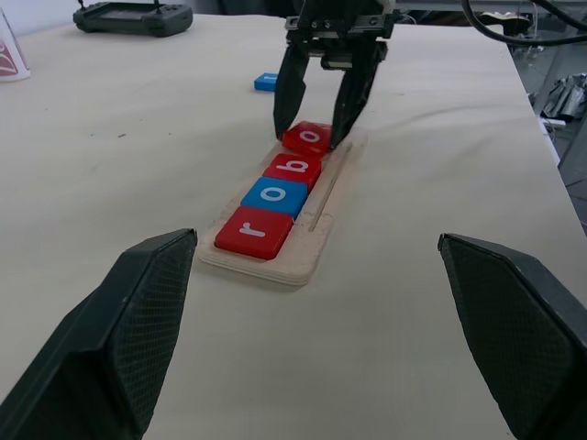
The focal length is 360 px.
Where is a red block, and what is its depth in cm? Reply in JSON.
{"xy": [255, 233], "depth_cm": 18.9}
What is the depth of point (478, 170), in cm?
26.0
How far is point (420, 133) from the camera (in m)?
0.306
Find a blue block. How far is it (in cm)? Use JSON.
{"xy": [271, 194], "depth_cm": 21.6}
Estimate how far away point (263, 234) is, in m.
0.188
